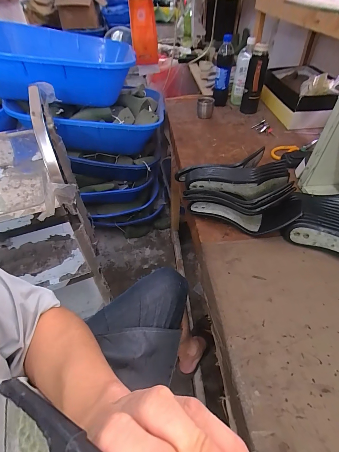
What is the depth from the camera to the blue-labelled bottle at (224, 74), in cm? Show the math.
Edges: (228, 33), (220, 106)
Physical size across the line of sight ≈ 28.5 cm
Size in the image = sqrt((228 - 220)^2 + (106 - 33)^2) = 73 px
Focal length ≈ 240 px
Depth = focal length * physical size / size in the image = 240 * 28.5 / 73 = 93.7 cm
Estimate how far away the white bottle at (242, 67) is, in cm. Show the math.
Edges: (249, 36), (233, 105)
Physical size across the line of sight ≈ 27.9 cm
Size in the image = sqrt((249 - 233)^2 + (105 - 36)^2) = 71 px
Depth = focal length * physical size / size in the image = 240 * 27.9 / 71 = 94.3 cm
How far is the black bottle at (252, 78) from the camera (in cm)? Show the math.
Edges: (263, 42), (247, 114)
Physical size across the line of sight ≈ 27.0 cm
Size in the image = sqrt((263 - 247)^2 + (114 - 42)^2) = 74 px
Depth = focal length * physical size / size in the image = 240 * 27.0 / 74 = 87.6 cm
